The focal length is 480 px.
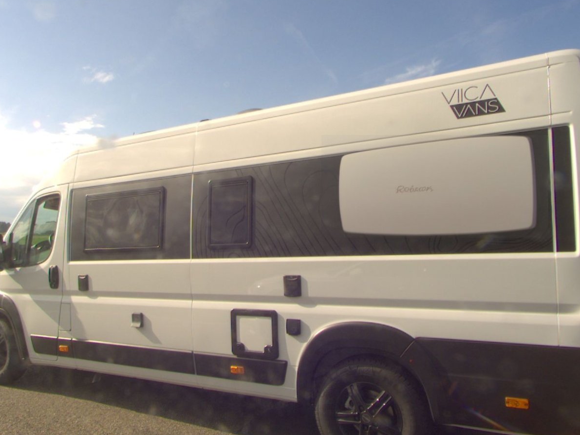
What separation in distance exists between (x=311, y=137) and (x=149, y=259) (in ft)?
5.40

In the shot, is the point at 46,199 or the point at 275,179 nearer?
the point at 275,179

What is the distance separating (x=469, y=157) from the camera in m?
3.01

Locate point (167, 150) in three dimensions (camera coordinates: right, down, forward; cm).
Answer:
(-104, -54, 396)

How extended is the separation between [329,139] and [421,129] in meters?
0.59

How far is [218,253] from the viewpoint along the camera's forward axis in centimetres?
362

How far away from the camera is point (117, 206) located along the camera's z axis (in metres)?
4.63

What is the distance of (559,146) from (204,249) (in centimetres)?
233

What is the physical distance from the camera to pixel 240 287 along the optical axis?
3522mm

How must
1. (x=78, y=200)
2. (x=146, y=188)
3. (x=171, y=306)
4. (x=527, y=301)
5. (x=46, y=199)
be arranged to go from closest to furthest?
(x=527, y=301), (x=171, y=306), (x=146, y=188), (x=78, y=200), (x=46, y=199)

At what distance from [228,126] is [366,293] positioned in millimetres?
1632

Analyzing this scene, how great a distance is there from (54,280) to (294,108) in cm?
275

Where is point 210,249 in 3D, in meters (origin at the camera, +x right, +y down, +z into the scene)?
(-0.62, 0.24, 3.65)

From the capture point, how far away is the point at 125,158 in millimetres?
4160

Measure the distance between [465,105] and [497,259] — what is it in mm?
877

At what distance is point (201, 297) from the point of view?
366cm

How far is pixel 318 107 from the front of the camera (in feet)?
11.5

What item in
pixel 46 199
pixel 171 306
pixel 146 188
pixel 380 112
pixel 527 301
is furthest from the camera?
pixel 46 199

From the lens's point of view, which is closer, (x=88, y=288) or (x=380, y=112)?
(x=380, y=112)

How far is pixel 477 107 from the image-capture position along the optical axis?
118 inches

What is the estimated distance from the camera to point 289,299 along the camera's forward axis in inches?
133

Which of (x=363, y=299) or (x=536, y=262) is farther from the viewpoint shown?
(x=363, y=299)

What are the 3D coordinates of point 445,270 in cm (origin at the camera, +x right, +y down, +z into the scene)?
(91, 30, 298)
